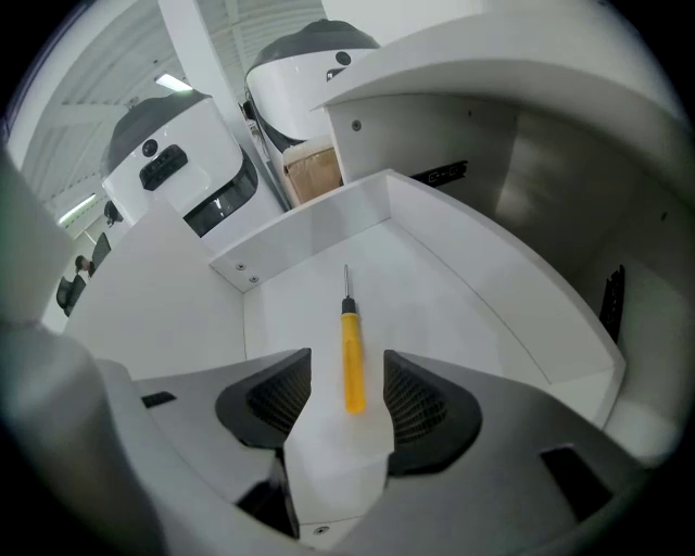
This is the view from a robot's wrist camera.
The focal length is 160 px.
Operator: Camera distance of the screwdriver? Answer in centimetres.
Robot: 14.8cm, roughly.
